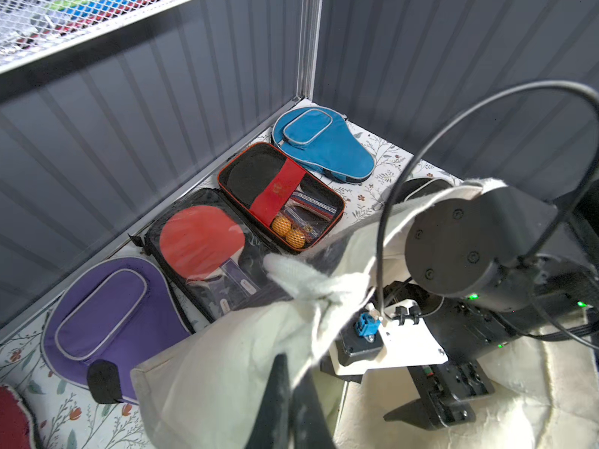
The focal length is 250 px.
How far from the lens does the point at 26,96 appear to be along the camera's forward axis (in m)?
0.303

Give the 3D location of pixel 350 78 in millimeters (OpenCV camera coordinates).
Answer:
(141, -382, 706)

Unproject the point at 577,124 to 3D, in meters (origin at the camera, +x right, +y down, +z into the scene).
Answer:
(0.515, -0.174, 0.492)

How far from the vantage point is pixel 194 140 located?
556 millimetres

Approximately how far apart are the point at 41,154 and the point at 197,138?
0.892 feet

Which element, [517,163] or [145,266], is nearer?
[145,266]

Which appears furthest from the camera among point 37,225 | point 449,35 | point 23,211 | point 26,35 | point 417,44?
point 417,44

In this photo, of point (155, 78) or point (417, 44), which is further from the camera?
point (417, 44)

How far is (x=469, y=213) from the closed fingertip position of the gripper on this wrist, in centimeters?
13.0

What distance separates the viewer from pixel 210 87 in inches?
20.49

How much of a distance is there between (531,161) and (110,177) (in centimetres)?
86.2

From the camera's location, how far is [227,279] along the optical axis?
45.7 cm

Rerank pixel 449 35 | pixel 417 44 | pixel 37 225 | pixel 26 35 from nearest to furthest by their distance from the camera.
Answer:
pixel 26 35, pixel 37 225, pixel 449 35, pixel 417 44

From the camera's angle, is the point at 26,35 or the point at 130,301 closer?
the point at 26,35

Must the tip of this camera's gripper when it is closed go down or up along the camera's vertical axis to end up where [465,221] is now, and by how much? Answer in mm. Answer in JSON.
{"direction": "up", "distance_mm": 52}

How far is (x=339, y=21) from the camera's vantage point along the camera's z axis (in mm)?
632

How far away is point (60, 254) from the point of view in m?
0.444

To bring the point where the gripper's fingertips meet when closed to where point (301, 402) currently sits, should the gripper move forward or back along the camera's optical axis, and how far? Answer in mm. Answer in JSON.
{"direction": "back", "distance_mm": 25}

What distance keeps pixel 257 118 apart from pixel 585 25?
0.633 m

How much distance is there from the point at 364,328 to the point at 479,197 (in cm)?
11.0

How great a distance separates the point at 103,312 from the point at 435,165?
82.5 centimetres

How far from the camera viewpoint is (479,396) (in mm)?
215

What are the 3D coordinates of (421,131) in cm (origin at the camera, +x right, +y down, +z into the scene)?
(31.9, -23.0, 67.9)

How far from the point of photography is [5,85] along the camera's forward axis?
0.933 ft

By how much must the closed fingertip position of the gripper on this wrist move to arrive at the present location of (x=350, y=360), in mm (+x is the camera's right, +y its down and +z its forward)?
(40, 41, 88)

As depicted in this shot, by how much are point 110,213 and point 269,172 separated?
33.2 cm

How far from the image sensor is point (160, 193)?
55.5 centimetres
